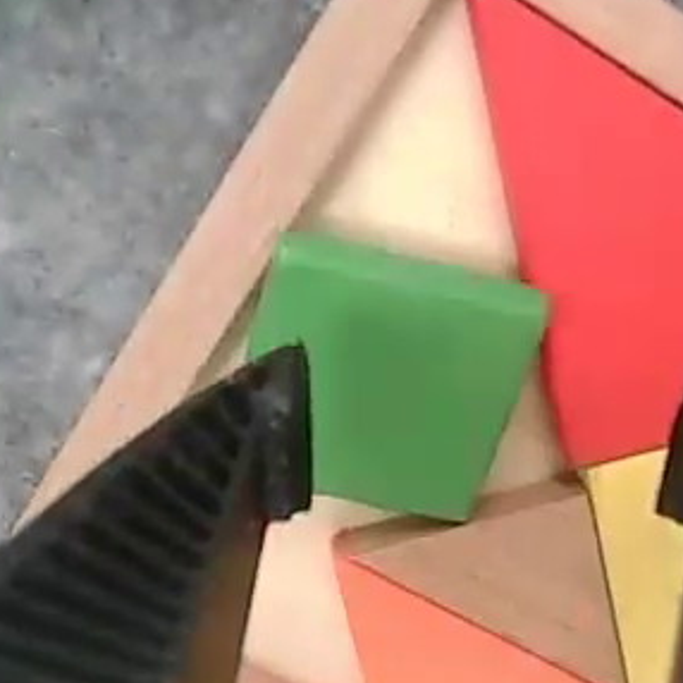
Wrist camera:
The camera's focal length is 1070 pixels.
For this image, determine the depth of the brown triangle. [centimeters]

About 15.0 centimeters.

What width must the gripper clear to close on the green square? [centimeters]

About 3.6 centimeters.

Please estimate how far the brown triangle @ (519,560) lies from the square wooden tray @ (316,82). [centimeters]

About 7.2 centimeters.

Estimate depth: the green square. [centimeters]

About 14.0 centimeters.

